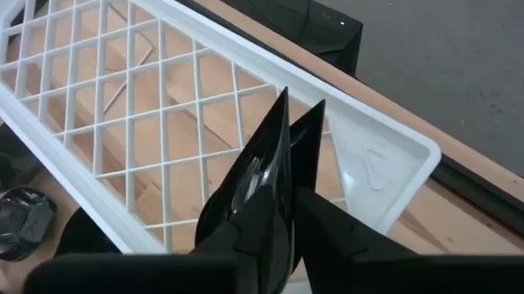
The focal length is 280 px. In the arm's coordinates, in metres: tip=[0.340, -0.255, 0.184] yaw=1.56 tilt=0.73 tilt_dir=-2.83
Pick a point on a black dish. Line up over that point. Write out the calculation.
Black dish: pixel (19, 223)
Where the gripper would land: (284, 197)
Error right in the picture: about -0.347 m
Error up in the picture: about 0.001 m
Picture right, in the arm's axes = (cos(yaw), sin(yaw)) = (cos(1.56), sin(1.56)) = (0.011, 1.000)
Picture up, in the arm's axes = (-sin(yaw), cos(yaw)) = (-1.000, 0.011)
Move = error right * picture right + error up * picture up = -0.347 * (0.011, 1.000) + 0.001 * (-1.000, 0.011) = (-0.005, -0.347) m
Target = tip + move = (0.340, -0.255) + (-0.005, -0.347) = (0.335, -0.602) m
Distance to move = sqrt((-0.005)^2 + (-0.347)^2) = 0.347 m
Lined up before moving (within 0.02 m)? 0.347 >= 0.02, so no
